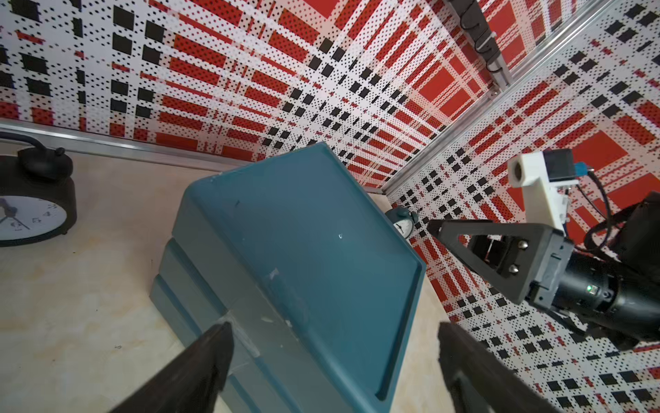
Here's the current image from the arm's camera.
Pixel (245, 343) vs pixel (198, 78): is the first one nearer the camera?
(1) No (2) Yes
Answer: (2)
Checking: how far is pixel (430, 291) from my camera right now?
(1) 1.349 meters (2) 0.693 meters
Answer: (2)
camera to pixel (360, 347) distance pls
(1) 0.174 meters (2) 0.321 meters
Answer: (1)
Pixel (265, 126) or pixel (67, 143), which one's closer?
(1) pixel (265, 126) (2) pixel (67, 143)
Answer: (2)
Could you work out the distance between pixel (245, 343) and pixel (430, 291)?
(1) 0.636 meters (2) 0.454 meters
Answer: (1)
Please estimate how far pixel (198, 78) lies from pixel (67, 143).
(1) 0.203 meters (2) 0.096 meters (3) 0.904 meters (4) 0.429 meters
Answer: (1)
